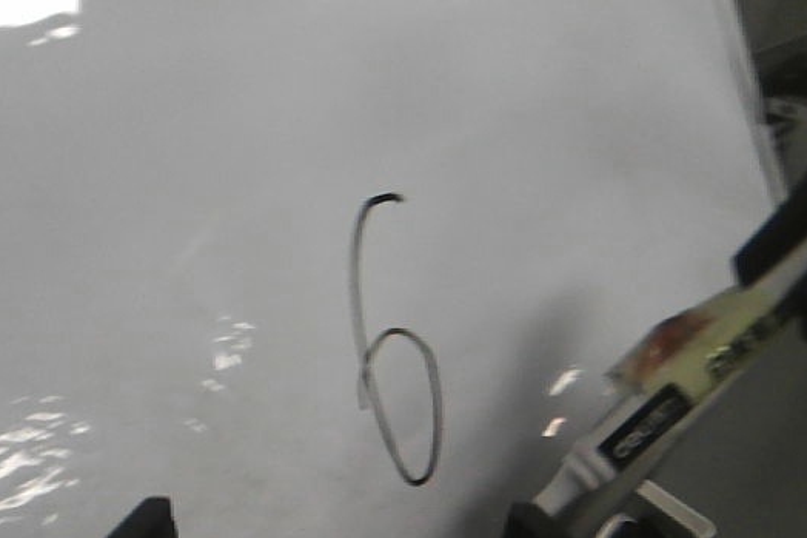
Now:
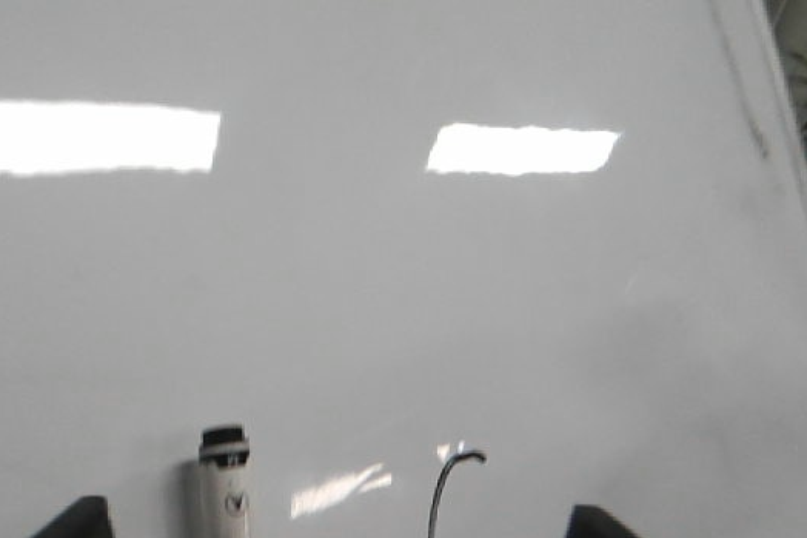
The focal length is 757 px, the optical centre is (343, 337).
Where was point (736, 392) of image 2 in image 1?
[637, 123]
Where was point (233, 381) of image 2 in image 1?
[120, 119]
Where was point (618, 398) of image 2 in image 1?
[525, 132]
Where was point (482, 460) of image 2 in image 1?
[399, 201]
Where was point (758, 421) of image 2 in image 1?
[658, 151]
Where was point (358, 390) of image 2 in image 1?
[259, 129]
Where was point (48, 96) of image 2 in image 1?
out of view
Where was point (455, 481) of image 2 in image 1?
[371, 219]
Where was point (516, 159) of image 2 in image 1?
out of view
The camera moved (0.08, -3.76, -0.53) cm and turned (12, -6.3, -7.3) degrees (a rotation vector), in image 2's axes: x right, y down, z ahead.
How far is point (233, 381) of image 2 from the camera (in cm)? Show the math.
Same point in image 1: (120, 119)
Lens distortion: small
Corrected for the turn = (120, 119) rotated by (-12, 6.3, 7.3) degrees = (233, 267)
Shift in y = 267 - 381 = -114 px
Pixels from centre = 267 - 337 = -70 px
Depth = (focal length × move down - pixels from centre × move ahead) / shift = (757 × (-3.76) - (-70) × (-0.53)) / (-114) = (-2846.32 - 37.1) / (-114) = -2883.42 / (-114) = 25.3 cm
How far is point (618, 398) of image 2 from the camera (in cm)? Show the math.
Same point in image 1: (525, 132)
Lens distortion: small
Corrected for the turn = (525, 132) rotated by (-12, 6.3, 7.3) degrees = (624, 321)
Shift in y = 321 - 398 = -77 px
Pixels from centre = 321 - 337 = -16 px
Depth = (focal length × move down - pixels from centre × move ahead) / shift = (757 × (-3.76) - (-16) × (-0.53)) / (-77) = (-2846.32 - 8.48) / (-77) = -2854.8 / (-77) = 37.1 cm
